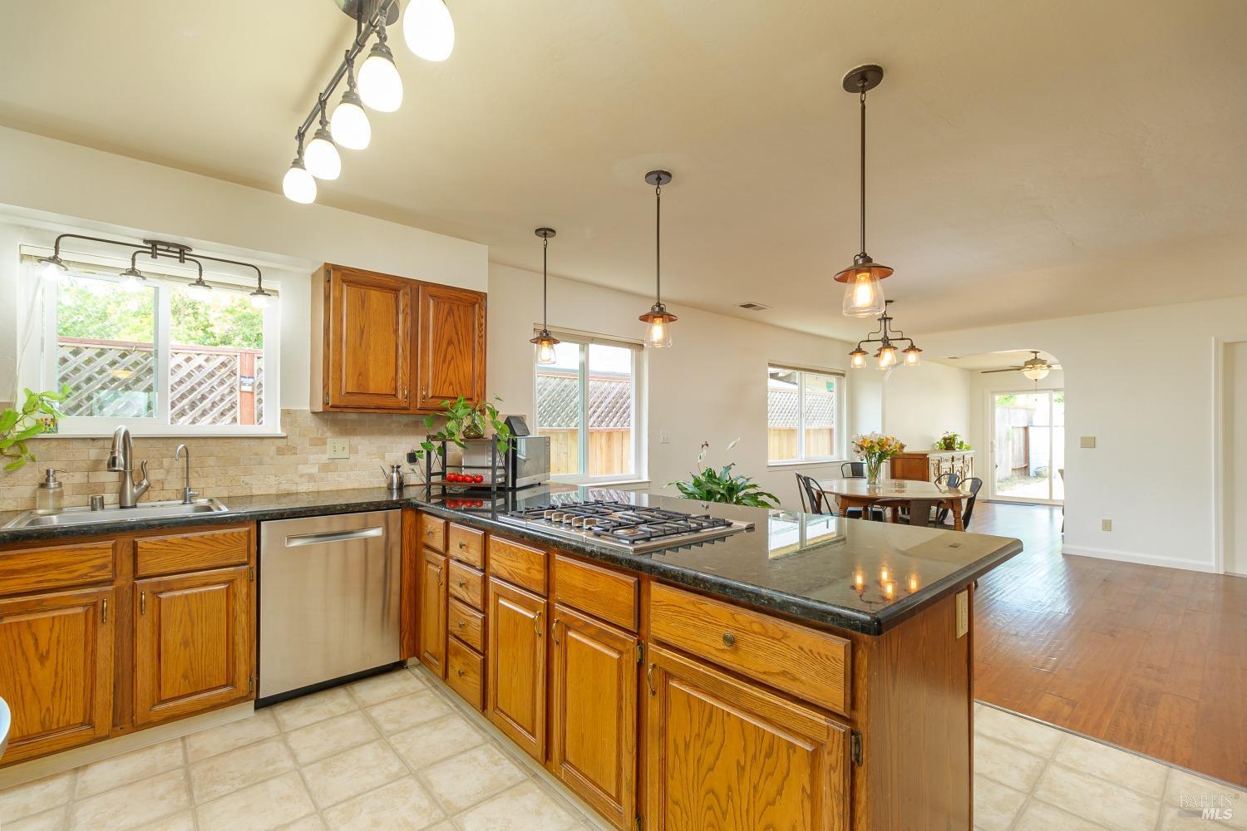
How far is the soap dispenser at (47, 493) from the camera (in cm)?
240.4
